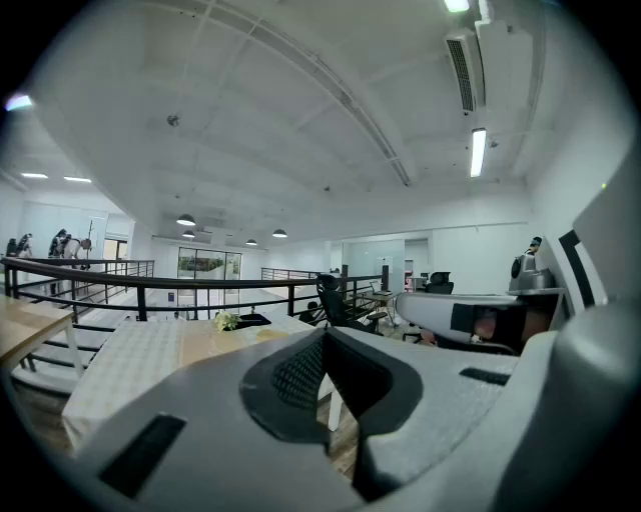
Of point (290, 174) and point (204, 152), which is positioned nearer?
point (204, 152)

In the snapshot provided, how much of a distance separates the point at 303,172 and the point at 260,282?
331.2 centimetres

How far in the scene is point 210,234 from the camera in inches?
222.69

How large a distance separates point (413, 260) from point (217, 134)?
669.4 centimetres

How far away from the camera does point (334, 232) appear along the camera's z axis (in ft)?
16.877

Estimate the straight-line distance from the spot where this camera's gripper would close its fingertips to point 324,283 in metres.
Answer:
1.383

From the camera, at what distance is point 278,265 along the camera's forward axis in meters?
6.647

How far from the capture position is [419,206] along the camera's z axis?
340.8cm

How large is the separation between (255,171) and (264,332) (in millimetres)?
3984

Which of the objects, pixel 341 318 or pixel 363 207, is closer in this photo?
pixel 341 318

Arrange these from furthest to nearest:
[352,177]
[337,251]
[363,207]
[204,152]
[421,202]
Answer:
[337,251] → [363,207] → [352,177] → [421,202] → [204,152]

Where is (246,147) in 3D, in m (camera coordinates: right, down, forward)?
(-1.606, -2.276, 2.650)

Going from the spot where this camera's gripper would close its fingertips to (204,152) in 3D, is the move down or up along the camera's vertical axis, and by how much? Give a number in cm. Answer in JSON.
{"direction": "up", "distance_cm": 230.4}

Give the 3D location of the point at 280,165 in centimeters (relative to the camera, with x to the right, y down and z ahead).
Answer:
(-101.1, -217.6, 335.3)

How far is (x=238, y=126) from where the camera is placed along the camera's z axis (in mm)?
2093

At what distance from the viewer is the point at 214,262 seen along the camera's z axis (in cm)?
585.7

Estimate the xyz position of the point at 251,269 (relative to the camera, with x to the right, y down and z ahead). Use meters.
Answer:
(-3.049, 0.702, 6.212)

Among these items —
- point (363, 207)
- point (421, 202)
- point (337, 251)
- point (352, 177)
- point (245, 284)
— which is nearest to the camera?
point (245, 284)

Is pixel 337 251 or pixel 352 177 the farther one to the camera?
pixel 337 251

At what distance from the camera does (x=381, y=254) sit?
18.084 ft

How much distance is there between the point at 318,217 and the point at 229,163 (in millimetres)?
3433

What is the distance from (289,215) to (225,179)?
10.084ft

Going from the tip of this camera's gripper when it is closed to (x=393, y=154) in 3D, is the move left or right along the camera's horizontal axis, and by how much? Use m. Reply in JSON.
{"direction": "right", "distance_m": 1.410}

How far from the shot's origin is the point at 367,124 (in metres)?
2.008

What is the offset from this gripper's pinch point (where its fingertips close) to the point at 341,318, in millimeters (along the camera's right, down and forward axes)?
(171, 560, 1237)

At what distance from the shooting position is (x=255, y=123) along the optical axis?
2.101 metres

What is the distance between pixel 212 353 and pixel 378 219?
4.440 meters
